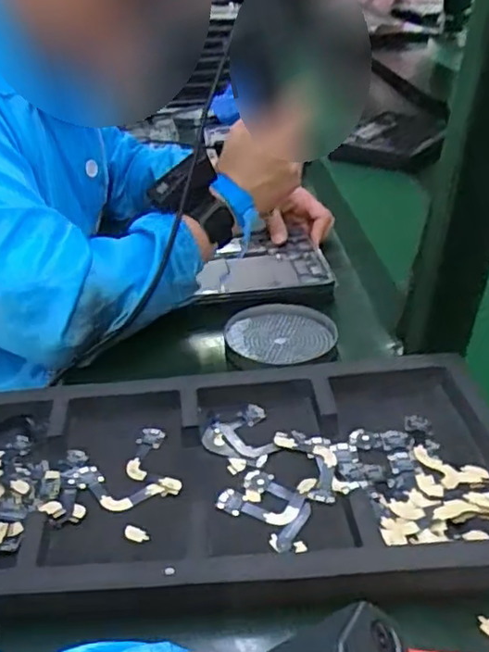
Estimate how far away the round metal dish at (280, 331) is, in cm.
68.4
